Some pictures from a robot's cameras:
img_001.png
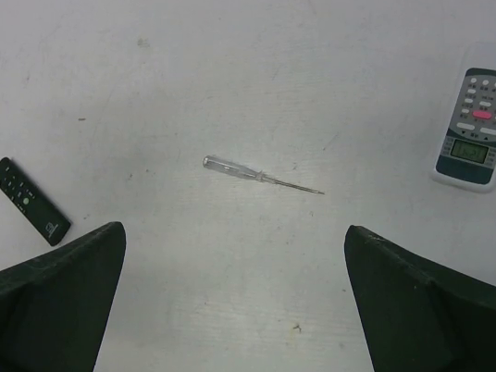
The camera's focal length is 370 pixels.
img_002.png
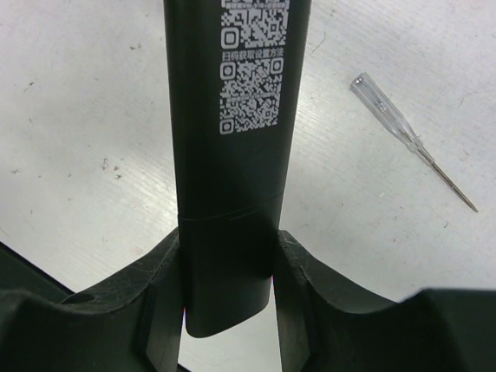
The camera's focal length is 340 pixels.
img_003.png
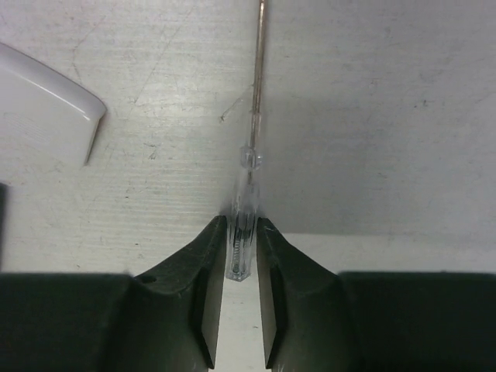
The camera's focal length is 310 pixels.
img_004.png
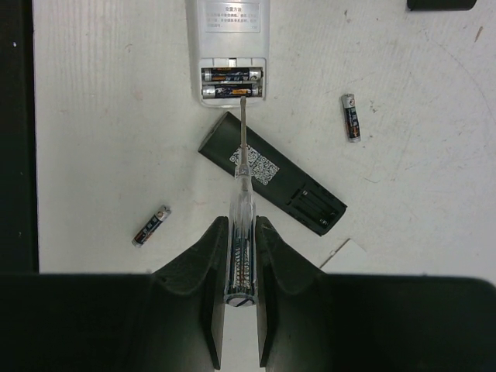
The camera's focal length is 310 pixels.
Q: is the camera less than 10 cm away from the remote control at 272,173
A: no
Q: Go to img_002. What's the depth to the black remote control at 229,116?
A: 10.0 cm
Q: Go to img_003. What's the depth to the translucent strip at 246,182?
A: 13.7 cm
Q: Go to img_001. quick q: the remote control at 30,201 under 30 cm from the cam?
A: no
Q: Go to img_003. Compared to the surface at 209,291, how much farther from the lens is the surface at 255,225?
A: 6.4 cm
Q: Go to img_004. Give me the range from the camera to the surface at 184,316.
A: 5.0 cm
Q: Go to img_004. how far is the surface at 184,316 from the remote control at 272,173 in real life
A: 21.1 cm
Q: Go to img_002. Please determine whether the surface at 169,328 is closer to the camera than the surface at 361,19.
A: yes
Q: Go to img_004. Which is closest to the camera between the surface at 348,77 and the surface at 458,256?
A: the surface at 348,77
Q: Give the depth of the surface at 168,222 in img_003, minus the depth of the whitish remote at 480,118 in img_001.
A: -17.1 cm
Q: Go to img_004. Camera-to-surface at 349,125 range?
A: 26.5 cm
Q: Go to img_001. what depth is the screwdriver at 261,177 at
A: 39.7 cm
